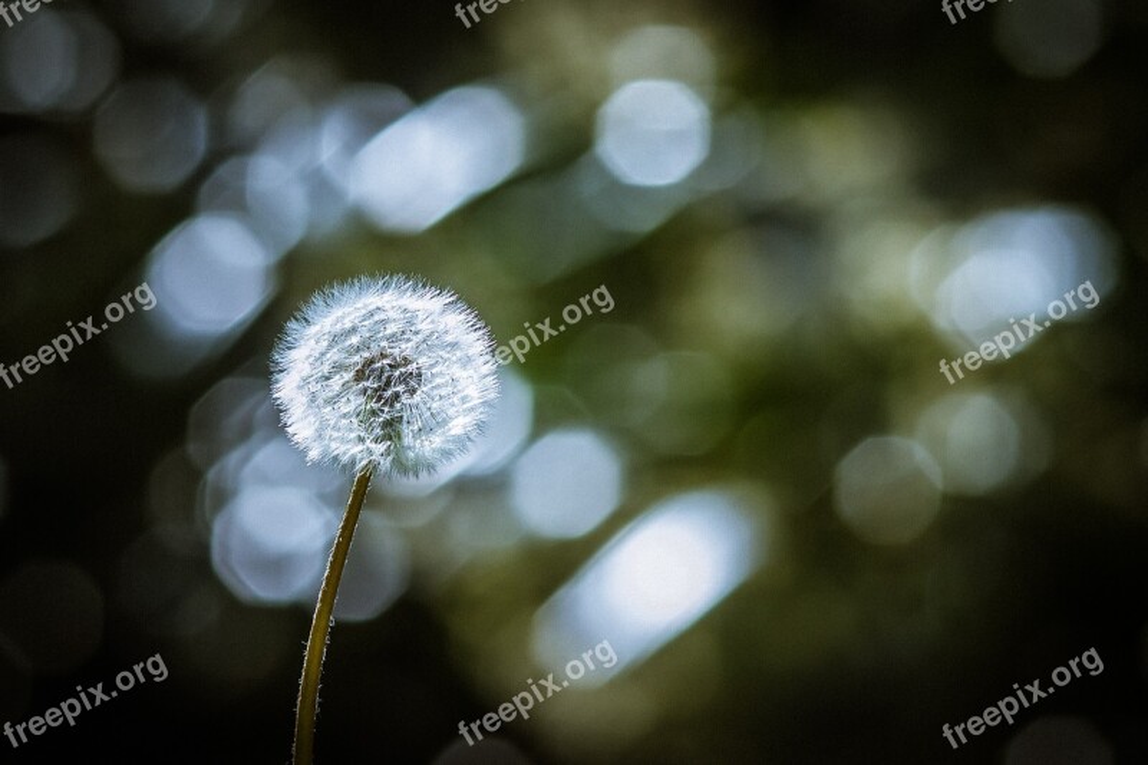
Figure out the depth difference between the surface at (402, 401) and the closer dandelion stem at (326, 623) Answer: Approximately 6.4 cm
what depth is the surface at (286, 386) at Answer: Approximately 39.4 cm
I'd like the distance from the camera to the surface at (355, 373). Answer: Approximately 38.2 cm
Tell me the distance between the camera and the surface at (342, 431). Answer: Approximately 37.8 cm
